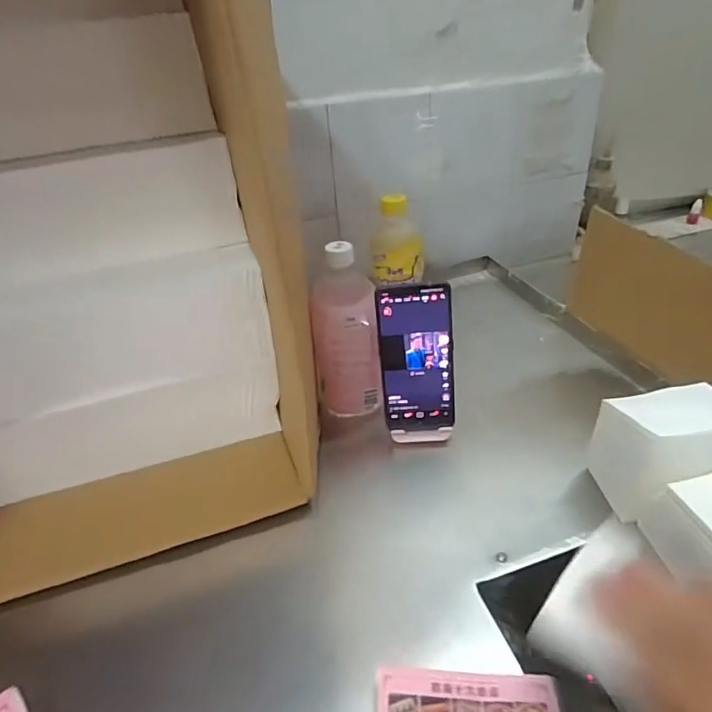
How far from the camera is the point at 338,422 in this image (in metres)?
0.59

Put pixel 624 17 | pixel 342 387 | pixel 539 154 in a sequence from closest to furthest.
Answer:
pixel 342 387 → pixel 539 154 → pixel 624 17

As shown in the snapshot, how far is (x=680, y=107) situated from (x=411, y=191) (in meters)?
0.91

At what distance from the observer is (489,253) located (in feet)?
2.69

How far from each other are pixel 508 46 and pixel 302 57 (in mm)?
297

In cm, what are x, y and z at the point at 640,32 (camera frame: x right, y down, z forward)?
(70.8, -80.5, 118.0)

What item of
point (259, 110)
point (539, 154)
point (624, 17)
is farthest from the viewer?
point (624, 17)

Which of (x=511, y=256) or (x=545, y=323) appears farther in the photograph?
(x=511, y=256)

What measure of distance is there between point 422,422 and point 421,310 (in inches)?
4.99

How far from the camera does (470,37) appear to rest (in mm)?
655

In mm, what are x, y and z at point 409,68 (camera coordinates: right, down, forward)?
(74, -398, 656)

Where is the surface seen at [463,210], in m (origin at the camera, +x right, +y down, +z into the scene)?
(0.176, -0.238, 0.774)

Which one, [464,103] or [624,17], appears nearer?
[464,103]

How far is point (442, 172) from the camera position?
0.74m

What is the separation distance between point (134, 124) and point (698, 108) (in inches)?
49.75

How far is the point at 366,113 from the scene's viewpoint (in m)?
0.67

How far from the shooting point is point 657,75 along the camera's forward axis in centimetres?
118.5

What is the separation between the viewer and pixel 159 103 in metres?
0.70

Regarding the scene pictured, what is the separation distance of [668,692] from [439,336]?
1.060 feet

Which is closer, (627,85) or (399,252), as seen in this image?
(399,252)

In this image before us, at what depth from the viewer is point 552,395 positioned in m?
0.60

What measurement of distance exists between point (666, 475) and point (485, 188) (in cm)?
54.5

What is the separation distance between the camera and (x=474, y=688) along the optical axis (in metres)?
0.33
